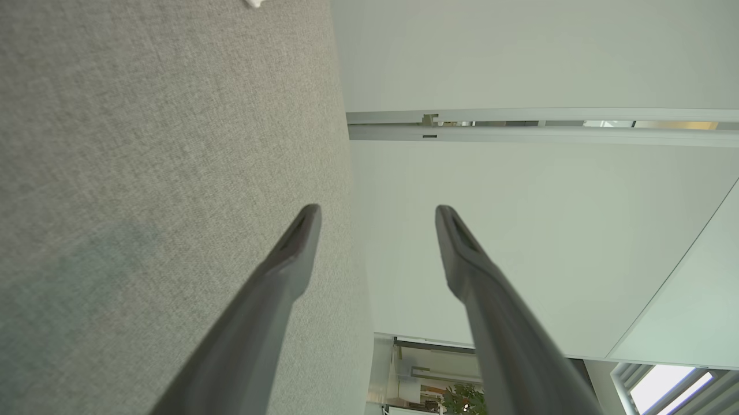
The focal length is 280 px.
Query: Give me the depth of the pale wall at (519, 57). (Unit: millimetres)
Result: 576 mm
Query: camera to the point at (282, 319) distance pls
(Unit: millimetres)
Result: 73 mm
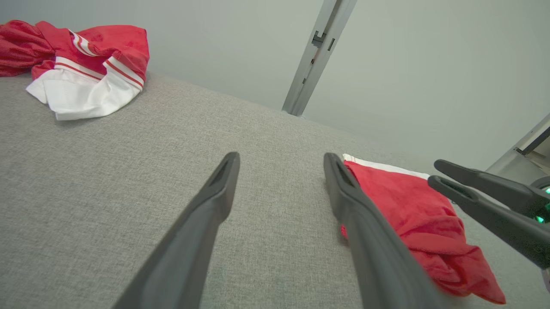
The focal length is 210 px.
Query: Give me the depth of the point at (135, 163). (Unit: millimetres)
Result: 201 mm
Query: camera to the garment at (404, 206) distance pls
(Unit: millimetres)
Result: 224 mm
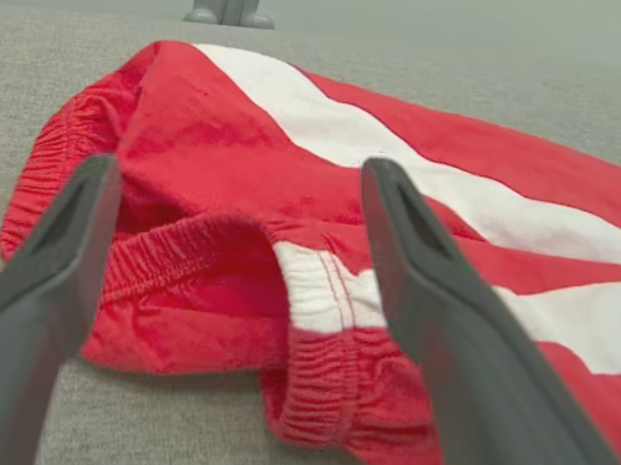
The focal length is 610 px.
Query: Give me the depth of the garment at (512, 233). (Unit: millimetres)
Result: 231 mm
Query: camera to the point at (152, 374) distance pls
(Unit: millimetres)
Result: 189 mm
